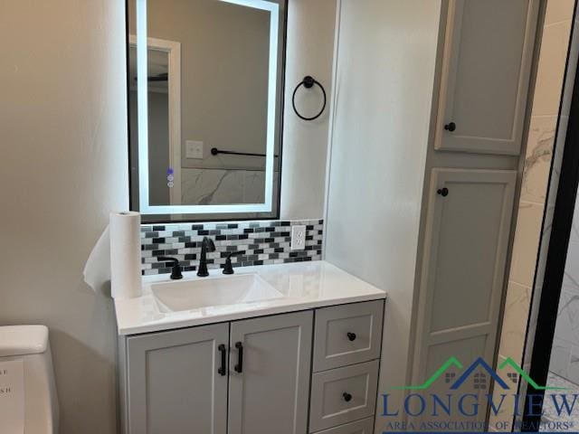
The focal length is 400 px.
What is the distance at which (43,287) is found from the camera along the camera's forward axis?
142 centimetres

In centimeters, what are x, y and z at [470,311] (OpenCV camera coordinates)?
(70, 36, 154)

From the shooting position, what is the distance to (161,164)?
61.1 inches

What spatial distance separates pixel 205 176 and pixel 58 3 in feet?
2.49

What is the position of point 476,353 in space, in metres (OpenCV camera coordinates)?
(0.74, 0.54, 1.59)

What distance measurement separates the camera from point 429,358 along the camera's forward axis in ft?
4.90

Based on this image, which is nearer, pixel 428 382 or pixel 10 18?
pixel 10 18

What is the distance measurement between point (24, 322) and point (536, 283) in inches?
73.0

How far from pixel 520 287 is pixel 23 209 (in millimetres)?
1818

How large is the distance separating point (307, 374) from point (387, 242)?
1.86 feet

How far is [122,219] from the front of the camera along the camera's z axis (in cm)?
132

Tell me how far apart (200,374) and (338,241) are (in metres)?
0.85

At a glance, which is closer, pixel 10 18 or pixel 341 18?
pixel 10 18

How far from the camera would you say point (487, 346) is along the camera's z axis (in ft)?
5.24

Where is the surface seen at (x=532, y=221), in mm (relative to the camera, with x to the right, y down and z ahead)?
(896, 15, 1478)

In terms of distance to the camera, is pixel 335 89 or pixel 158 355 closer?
pixel 158 355

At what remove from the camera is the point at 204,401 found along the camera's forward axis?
4.20 ft

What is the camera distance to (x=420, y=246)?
4.54 ft

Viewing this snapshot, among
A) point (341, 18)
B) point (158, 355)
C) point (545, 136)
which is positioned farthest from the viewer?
point (341, 18)

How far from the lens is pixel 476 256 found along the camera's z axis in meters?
1.50

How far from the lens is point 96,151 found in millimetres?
1438

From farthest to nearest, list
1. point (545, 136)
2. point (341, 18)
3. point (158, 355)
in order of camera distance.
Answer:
point (341, 18), point (545, 136), point (158, 355)

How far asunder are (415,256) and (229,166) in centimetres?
83
